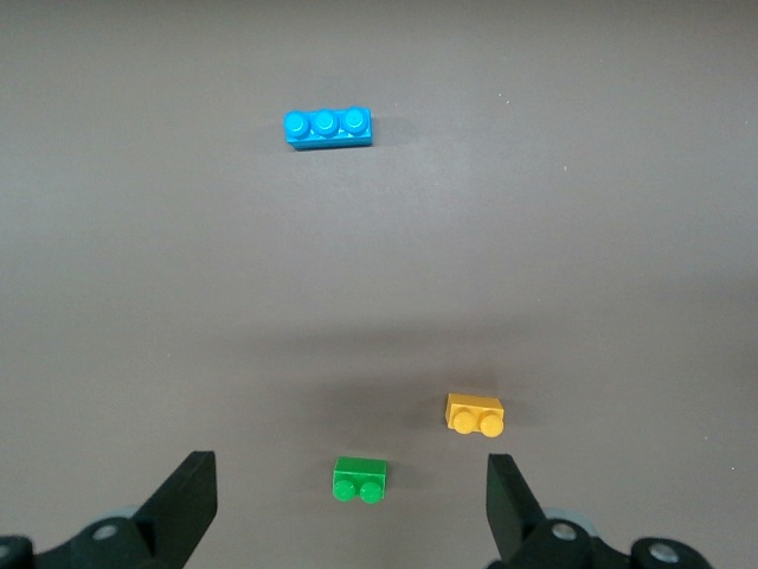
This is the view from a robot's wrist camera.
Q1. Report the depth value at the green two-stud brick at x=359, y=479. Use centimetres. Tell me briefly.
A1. Looking through the camera, the green two-stud brick at x=359, y=479 is about 55.0 cm away.

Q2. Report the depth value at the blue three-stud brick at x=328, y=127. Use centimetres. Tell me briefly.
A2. Looking through the camera, the blue three-stud brick at x=328, y=127 is about 47.9 cm away.

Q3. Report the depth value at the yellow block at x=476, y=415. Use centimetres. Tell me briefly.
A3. Looking through the camera, the yellow block at x=476, y=415 is about 52.6 cm away.

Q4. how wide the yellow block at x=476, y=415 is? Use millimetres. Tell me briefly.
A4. A grasp on the yellow block at x=476, y=415 requires a jaw opening of about 44 mm.

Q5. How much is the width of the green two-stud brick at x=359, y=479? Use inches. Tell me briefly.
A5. The breadth of the green two-stud brick at x=359, y=479 is about 2.5 in.

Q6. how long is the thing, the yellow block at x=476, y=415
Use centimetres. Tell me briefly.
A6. The real-world length of the yellow block at x=476, y=415 comes to approximately 6.6 cm.

